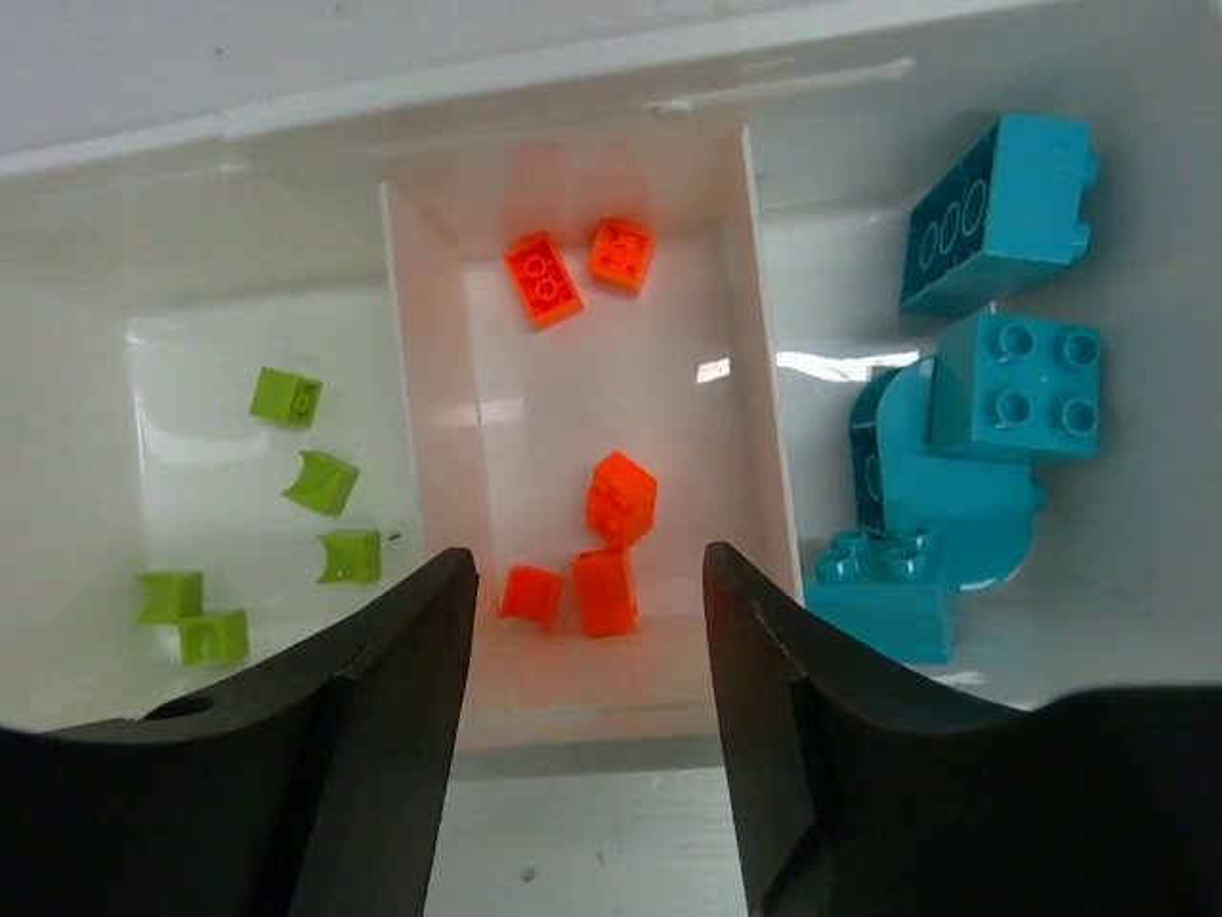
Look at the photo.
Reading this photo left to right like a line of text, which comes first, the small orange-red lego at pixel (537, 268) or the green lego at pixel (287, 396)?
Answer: The green lego
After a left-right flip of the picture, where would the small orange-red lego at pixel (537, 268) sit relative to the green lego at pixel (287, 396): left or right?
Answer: Left
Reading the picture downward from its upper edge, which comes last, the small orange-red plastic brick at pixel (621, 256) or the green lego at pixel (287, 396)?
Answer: The green lego
